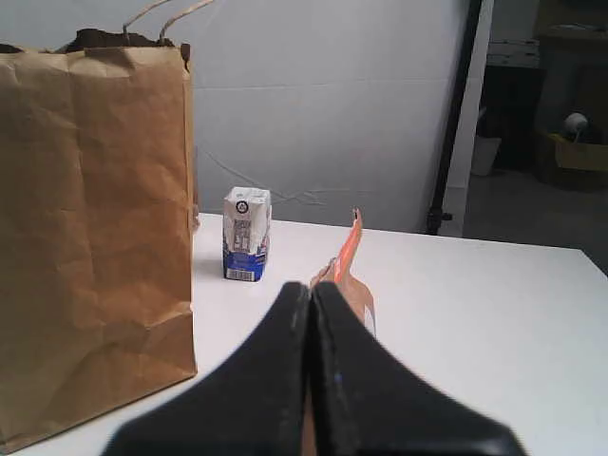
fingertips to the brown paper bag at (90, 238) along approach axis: 6.7 inches
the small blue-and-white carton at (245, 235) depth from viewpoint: 20.0 inches
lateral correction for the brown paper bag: 5.2 inches to the left
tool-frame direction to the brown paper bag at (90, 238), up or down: down
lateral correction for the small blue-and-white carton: left
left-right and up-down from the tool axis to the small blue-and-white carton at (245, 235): 2.4 inches to the left and 5.2 inches down
